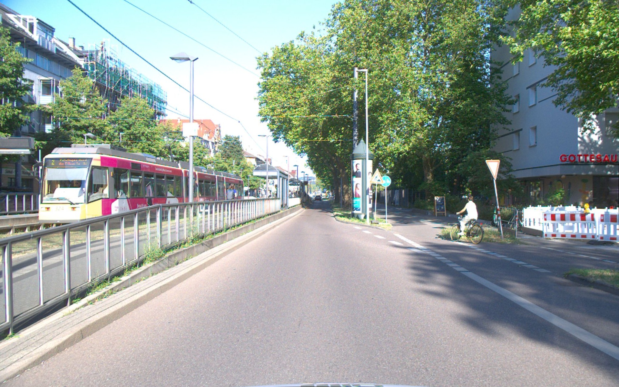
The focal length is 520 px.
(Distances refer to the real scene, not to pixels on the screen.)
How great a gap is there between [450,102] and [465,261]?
29382 millimetres

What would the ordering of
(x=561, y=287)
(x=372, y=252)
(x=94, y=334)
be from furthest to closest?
(x=372, y=252) → (x=561, y=287) → (x=94, y=334)

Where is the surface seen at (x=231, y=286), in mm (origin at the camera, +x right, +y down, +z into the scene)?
(-1524, 1671, 9543)

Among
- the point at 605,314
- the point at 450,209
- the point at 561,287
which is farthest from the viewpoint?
the point at 450,209

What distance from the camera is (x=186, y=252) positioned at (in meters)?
11.4

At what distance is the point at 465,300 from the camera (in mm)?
8325

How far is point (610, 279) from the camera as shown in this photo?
10014 mm

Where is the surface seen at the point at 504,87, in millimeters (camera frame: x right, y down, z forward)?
(14193, -7333, 38974)

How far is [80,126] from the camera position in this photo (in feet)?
162

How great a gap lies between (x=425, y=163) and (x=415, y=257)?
3008cm

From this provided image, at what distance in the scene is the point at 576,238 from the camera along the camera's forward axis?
19.0 metres

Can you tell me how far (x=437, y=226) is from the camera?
28.0 metres

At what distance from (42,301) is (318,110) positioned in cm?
4331

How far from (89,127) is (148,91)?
102 feet

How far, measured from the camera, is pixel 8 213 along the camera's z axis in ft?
76.3

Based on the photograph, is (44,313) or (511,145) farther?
(511,145)

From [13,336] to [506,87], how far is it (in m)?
43.0

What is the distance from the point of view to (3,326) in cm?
585

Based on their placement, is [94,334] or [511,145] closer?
[94,334]

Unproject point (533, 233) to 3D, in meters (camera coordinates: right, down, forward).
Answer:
(8.94, 1.69, 21.30)

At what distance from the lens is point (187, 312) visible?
7.26 metres

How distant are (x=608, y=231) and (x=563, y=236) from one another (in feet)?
6.78
